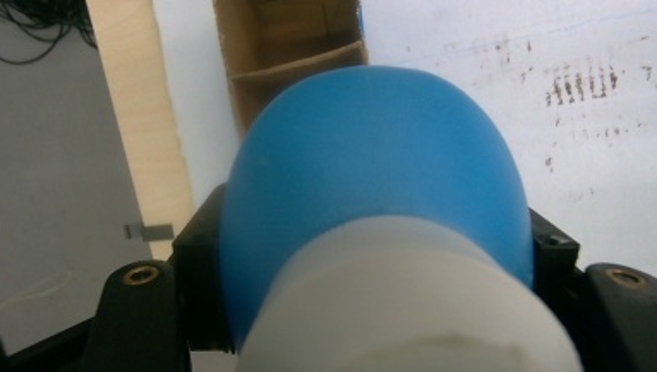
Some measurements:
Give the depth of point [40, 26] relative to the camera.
1.111 m.
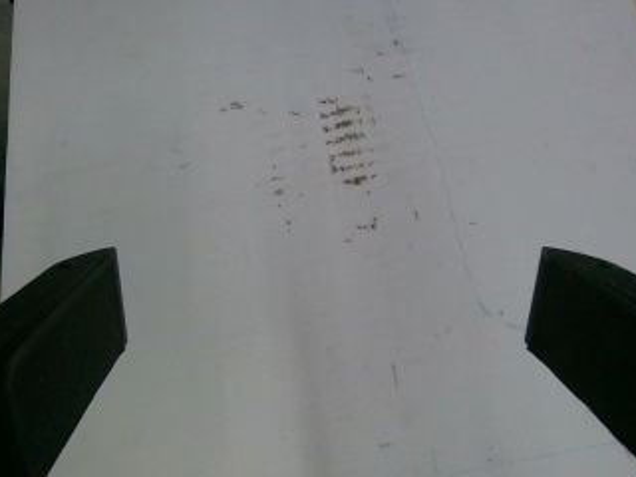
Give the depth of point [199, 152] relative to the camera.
0.298 m.
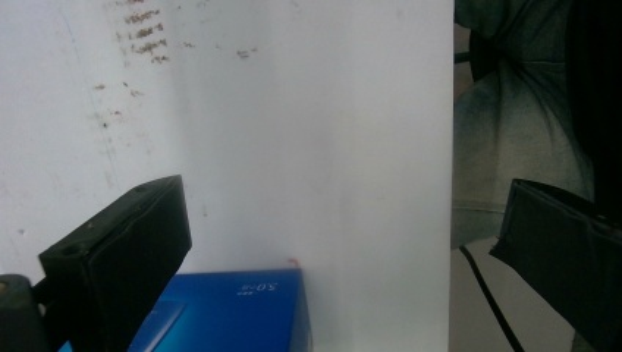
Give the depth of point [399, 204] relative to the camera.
0.281 m.
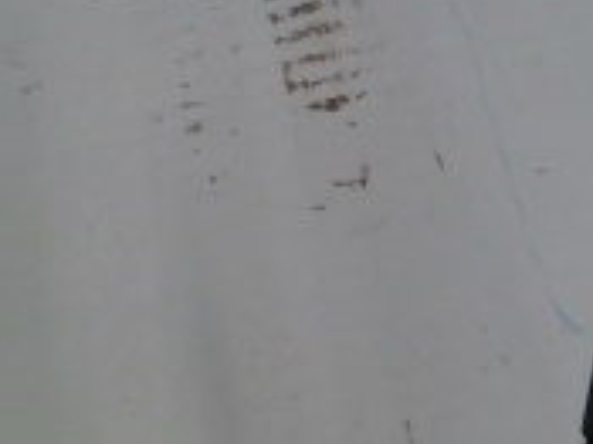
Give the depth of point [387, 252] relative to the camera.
0.283 m.
